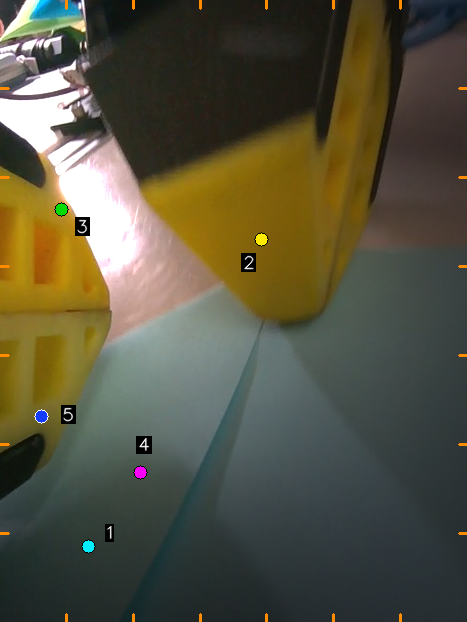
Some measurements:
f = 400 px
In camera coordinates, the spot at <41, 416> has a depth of 63 millimeters.
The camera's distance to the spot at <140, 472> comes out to 76 millimeters.
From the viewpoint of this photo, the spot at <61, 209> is 68 millimeters away.
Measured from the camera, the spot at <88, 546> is 69 millimeters away.
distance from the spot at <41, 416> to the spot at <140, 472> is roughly 23 millimeters
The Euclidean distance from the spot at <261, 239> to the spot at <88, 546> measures 62 millimeters.
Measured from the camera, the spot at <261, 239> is 75 millimeters away.
